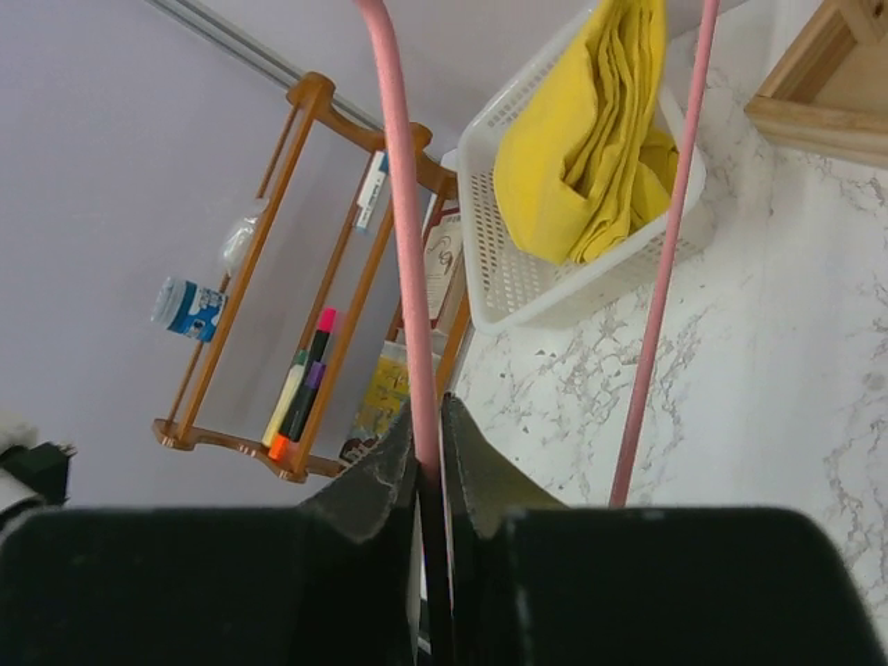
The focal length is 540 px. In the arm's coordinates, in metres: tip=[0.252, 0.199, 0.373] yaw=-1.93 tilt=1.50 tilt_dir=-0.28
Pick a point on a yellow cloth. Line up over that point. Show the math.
Yellow cloth: pixel (584, 169)
Where the gripper would land: (875, 569)
Error right in the image ≈ -0.049 m
Error up in the image ≈ 0.314 m
Image right, in the arm's axes = (cos(yaw), sin(yaw)) = (cos(-1.93), sin(-1.93)) = (-0.352, -0.936)
Image up, in the arm's axes = (-sin(yaw), cos(yaw)) = (0.936, -0.352)
Move = error right × image right + error up × image up = -0.049 × (-0.352, -0.936) + 0.314 × (0.936, -0.352) = (0.311, -0.065) m
Goal = tip + move = (0.252, 0.199) + (0.311, -0.065) = (0.563, 0.134) m
Length of the move = √(0.311² + (-0.065)²) = 0.318 m
Lined up already (within 0.02 m)? 0.318 ≥ 0.02, so no
